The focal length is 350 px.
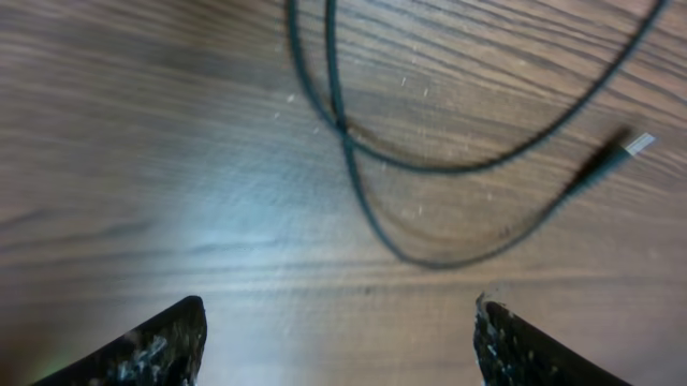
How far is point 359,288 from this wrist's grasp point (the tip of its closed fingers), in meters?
0.137

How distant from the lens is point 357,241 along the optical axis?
0.208 meters

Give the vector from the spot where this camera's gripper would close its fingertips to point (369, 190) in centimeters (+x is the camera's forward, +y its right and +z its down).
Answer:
(9.6, 1.5, -3.6)

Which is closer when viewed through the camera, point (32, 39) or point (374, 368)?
point (32, 39)

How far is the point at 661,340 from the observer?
0.320 m

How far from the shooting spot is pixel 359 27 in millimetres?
148

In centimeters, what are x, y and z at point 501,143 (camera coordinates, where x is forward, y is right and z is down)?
(18.8, 8.5, -2.8)

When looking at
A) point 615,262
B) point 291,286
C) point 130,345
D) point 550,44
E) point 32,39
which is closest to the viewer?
point 130,345

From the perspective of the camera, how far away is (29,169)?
159 millimetres

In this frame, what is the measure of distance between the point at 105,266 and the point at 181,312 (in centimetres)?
14.4

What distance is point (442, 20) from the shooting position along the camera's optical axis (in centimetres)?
15.2

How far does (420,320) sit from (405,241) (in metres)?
0.077

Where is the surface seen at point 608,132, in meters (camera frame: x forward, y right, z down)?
(0.194, 0.148, -0.035)

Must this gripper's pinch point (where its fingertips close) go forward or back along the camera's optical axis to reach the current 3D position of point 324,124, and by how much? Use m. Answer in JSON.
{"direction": "forward", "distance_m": 0.073}

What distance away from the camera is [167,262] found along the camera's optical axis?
196 millimetres

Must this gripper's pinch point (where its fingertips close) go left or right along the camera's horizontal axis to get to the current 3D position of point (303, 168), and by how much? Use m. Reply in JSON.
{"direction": "left", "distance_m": 0.020}

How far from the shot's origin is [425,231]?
21.1 centimetres

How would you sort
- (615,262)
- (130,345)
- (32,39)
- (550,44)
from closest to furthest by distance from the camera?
(130,345) → (32,39) → (550,44) → (615,262)

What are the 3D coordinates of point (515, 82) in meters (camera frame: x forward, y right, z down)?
(0.171, 0.085, -0.055)

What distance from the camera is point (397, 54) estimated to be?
15.6cm

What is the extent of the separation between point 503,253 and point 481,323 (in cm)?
15.7

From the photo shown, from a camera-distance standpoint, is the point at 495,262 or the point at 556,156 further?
the point at 495,262

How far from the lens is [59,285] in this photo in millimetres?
193

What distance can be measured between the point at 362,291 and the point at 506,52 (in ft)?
0.528

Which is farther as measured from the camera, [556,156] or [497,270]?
[497,270]

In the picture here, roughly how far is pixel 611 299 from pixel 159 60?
34.8 centimetres

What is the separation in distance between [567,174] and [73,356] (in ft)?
1.080
